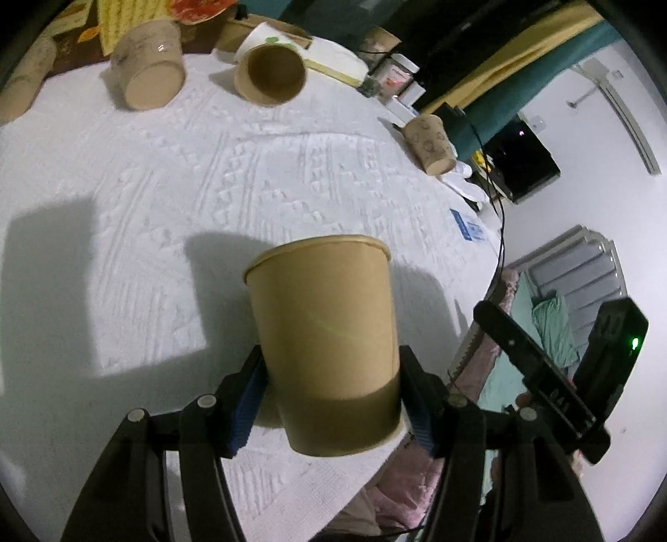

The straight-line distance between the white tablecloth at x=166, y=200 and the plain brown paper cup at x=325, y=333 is 4.9 inches.
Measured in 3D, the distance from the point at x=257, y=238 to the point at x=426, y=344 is 6.1 inches.
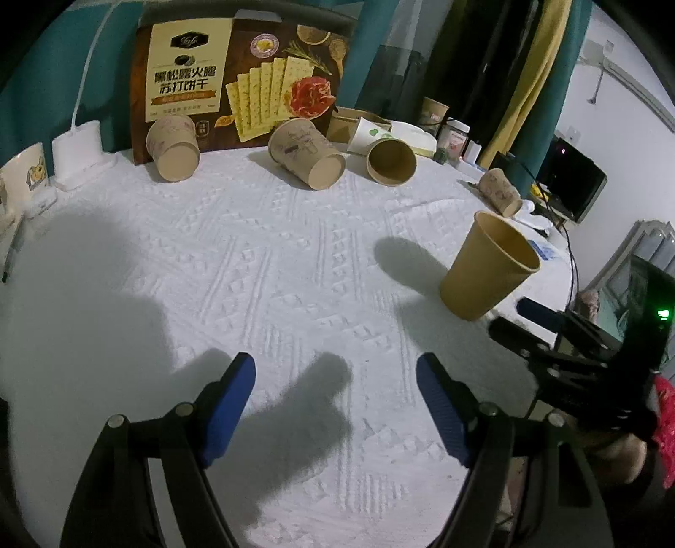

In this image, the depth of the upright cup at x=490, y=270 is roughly 6.6 inches.
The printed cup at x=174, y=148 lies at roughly 8.6 inches from the camera.
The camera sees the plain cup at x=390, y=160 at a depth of 14.1 inches.
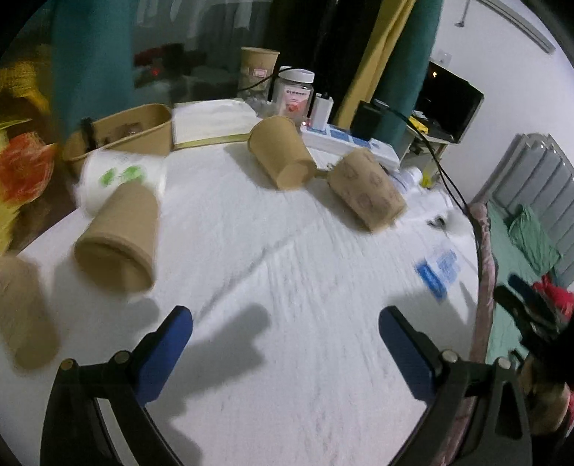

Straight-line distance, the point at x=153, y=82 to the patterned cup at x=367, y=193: 28.9 inches.
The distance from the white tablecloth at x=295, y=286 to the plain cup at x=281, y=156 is 6.0 inches.
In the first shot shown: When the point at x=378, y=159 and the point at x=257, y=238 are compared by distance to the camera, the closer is the point at x=257, y=238.
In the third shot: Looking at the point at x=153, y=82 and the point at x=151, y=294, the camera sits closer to the point at x=151, y=294.
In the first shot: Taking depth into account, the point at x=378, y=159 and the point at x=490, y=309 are 8.7 inches apart.
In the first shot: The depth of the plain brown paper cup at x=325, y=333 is 3.4 inches.
